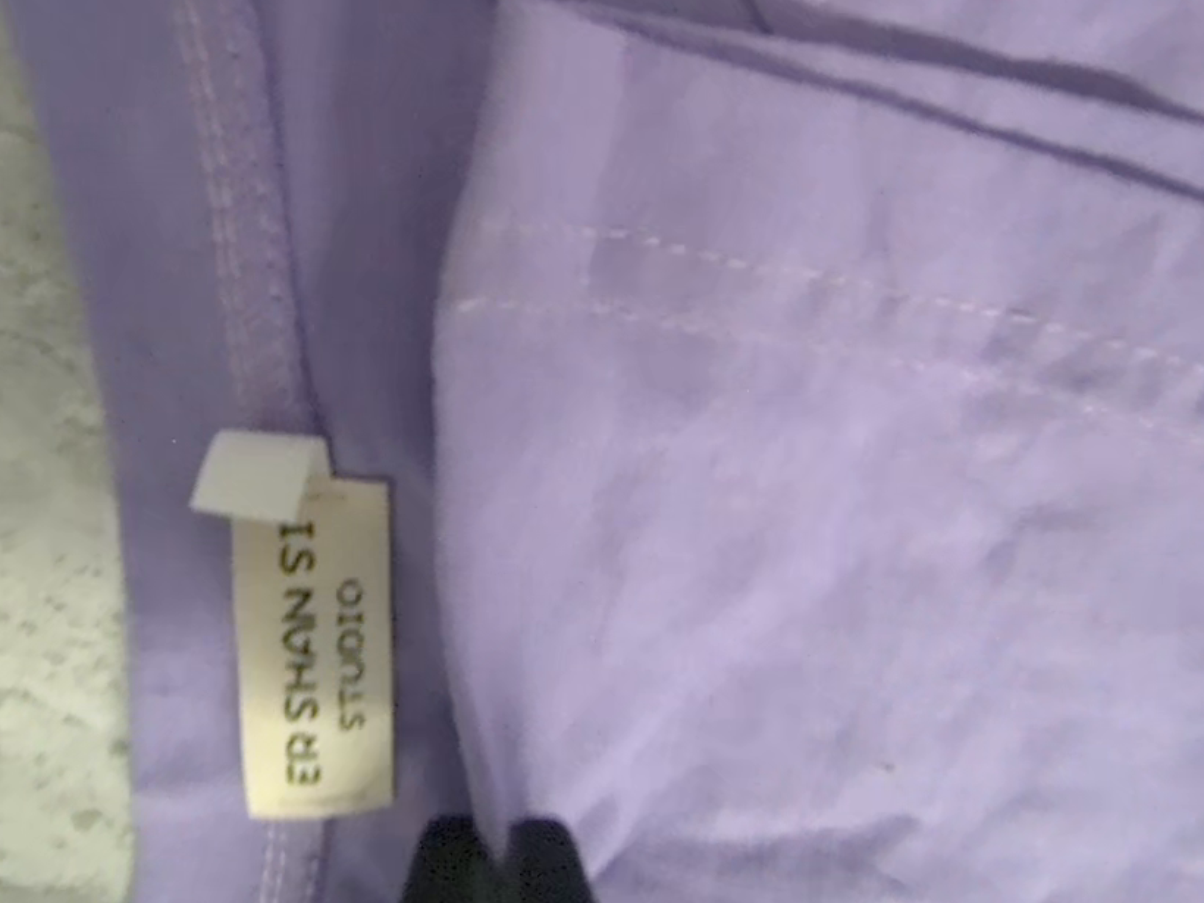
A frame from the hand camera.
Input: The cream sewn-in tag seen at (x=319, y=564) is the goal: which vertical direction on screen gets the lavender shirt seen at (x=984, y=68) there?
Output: down
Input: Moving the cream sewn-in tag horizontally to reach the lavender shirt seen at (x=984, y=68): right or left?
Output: right
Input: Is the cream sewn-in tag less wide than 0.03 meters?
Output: yes
